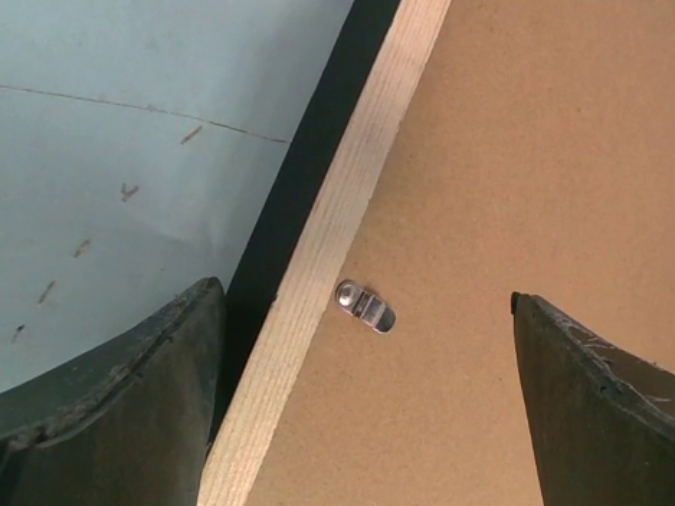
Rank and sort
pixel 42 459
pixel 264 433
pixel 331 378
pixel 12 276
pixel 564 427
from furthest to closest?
1. pixel 331 378
2. pixel 264 433
3. pixel 12 276
4. pixel 564 427
5. pixel 42 459

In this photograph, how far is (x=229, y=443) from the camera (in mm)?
143

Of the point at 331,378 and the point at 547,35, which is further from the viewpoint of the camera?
the point at 547,35

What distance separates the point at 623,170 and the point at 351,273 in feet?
0.506

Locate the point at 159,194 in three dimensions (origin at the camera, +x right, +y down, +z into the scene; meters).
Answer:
(-0.039, -0.013, 0.141)

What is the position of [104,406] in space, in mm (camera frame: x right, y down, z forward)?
(-29, 19, 81)

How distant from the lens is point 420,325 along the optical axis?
0.632 ft

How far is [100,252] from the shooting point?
0.136 metres

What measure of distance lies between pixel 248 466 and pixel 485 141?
12.2 cm

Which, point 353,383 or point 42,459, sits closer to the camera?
point 42,459

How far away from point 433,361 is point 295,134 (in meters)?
0.087

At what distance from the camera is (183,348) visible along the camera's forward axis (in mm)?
108

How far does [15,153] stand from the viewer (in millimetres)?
123

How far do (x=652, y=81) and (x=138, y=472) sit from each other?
0.868 ft

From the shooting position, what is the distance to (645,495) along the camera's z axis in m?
0.071

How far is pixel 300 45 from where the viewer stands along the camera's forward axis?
15.6cm

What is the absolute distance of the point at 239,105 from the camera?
0.490 ft

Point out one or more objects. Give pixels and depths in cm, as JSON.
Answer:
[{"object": "brown backing board", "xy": [579, 177], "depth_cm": 23.7}]
